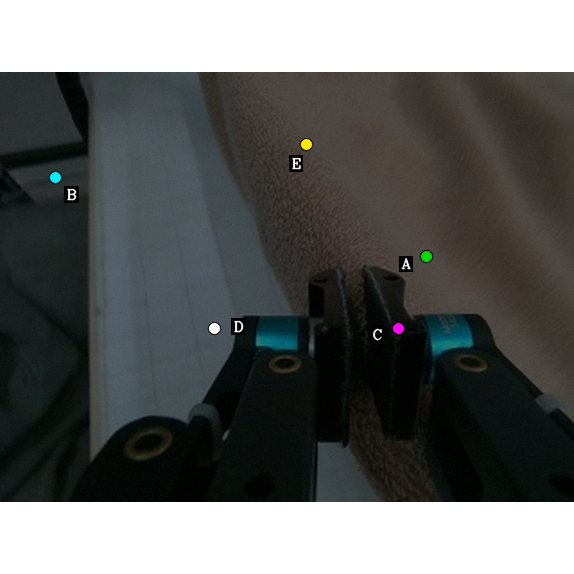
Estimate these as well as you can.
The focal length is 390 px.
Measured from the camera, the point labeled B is 1237 mm away.
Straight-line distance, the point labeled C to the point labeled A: 140 mm.
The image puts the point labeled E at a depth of 155 mm.
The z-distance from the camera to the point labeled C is 78 mm.
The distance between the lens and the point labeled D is 214 mm.
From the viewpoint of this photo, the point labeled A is 205 mm away.
